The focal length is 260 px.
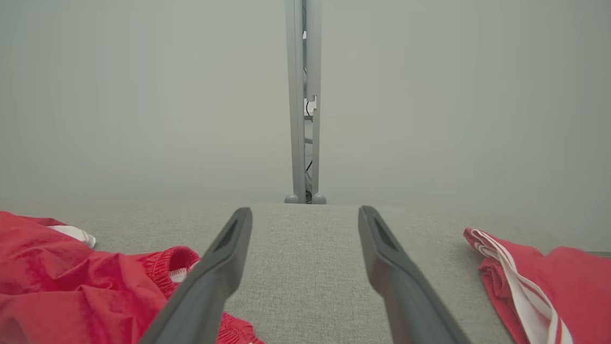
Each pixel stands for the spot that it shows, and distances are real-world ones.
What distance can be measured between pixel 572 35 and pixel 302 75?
555 mm

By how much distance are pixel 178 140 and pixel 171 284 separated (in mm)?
514

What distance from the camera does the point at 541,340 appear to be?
189mm

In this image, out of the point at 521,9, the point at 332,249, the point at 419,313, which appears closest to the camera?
the point at 419,313

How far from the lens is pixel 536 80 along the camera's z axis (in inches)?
21.90

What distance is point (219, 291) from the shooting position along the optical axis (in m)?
0.074

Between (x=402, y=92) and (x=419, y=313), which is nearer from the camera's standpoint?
(x=419, y=313)

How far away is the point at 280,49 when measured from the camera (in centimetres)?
56.7

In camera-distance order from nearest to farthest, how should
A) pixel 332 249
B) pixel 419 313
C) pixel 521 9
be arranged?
pixel 419 313 → pixel 332 249 → pixel 521 9

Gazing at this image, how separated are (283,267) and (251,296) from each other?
0.153 ft

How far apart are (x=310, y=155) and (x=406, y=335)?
0.633 m

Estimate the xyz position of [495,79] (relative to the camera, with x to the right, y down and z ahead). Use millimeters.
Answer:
(409, -199, 563)

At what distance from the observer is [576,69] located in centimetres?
54.0

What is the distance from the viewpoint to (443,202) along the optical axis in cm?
69.9

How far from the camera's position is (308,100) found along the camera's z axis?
61.6 cm

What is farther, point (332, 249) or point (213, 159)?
point (213, 159)

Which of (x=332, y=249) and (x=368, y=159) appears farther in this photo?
(x=368, y=159)

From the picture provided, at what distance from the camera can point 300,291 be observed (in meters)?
0.252

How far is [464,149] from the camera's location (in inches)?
25.15

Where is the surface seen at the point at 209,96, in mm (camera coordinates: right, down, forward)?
(-227, -179, 615)

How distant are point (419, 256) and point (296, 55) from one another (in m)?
0.466

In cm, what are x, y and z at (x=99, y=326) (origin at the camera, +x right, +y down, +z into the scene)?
(-14.3, 10.7, 17.5)

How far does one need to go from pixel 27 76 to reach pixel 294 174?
2.314ft
